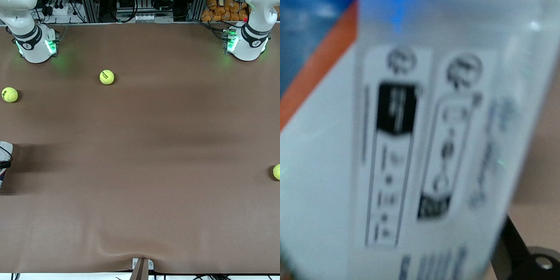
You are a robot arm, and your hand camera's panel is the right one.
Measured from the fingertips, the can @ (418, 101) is 9.9 cm away.
